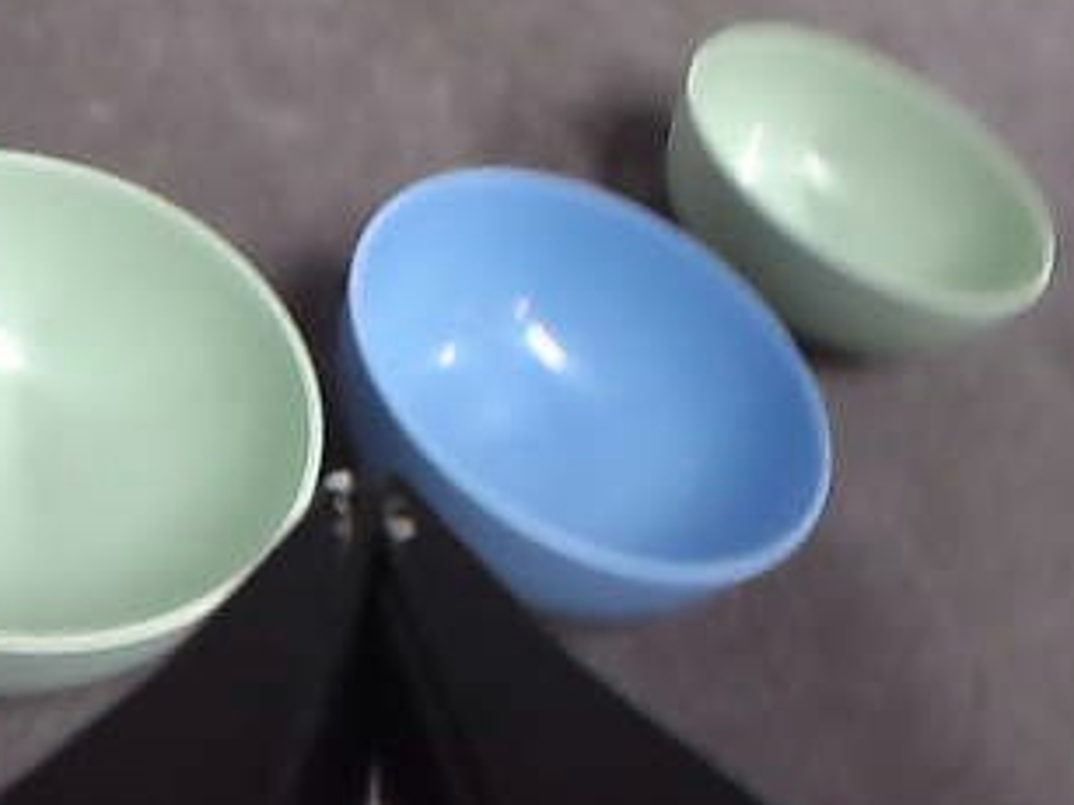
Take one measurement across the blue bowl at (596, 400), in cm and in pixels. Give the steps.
Real size ~ 13.5 cm
Opposite edges: (368, 224), (782, 559)
Apparent size = sqrt((782 - 368)**2 + (559 - 224)**2) = 533 px
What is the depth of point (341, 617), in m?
0.107
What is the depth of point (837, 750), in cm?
42.6
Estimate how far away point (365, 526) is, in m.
0.119
